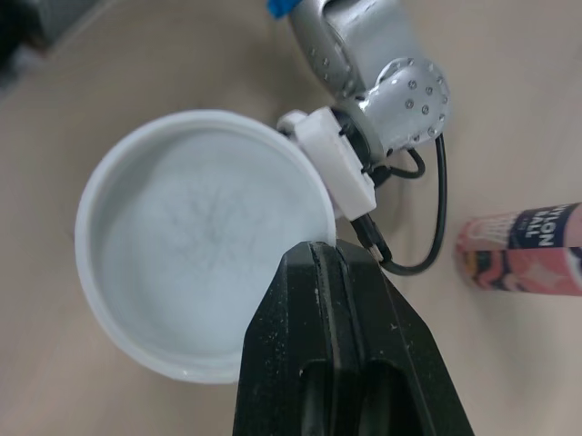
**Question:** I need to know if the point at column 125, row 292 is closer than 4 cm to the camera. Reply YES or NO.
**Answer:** NO

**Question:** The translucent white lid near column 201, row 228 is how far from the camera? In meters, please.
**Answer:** 0.105 m

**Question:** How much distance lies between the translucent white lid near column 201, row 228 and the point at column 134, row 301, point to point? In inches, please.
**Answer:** 1.0 in

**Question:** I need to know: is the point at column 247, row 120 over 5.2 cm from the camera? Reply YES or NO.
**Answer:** YES

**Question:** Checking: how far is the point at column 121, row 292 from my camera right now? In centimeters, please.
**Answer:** 9.2 cm

